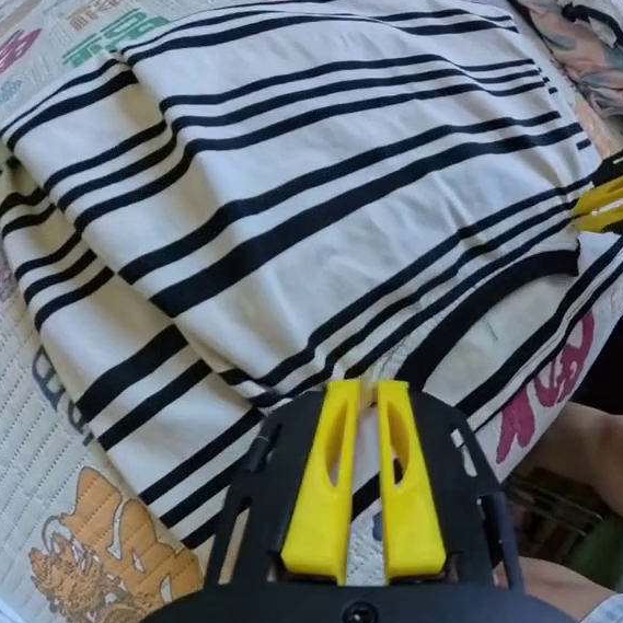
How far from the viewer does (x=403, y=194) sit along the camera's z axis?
177 mm

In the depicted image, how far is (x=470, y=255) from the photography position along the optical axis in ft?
0.613

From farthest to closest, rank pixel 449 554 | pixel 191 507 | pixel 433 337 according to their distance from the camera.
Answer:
1. pixel 433 337
2. pixel 191 507
3. pixel 449 554

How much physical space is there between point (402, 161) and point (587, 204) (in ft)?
0.549

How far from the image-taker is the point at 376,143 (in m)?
0.179

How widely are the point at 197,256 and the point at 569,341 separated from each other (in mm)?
284

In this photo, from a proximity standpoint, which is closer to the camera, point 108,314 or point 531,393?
point 108,314

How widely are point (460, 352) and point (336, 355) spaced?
0.080 meters

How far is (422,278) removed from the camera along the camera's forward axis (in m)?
0.177

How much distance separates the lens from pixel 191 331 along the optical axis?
0.146 meters

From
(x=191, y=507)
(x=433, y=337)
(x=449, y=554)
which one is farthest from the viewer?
(x=433, y=337)

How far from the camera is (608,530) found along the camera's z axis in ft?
0.678

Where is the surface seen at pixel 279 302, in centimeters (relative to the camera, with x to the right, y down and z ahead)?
(-1.6, -0.5, 15.3)

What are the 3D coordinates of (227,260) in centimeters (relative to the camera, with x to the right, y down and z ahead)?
(-4.1, -2.6, 15.2)

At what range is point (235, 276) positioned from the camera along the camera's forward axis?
151 mm

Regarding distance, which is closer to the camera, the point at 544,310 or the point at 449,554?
the point at 449,554

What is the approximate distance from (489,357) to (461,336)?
0.094 feet

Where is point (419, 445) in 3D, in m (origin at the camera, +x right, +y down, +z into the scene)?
(0.031, 0.039, 0.081)

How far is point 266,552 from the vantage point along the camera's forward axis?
0.055 meters

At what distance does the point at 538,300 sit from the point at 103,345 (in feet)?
0.933

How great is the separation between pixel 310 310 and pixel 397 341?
5.3 cm

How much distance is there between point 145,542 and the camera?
0.465 ft

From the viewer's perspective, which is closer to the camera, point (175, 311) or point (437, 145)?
point (175, 311)
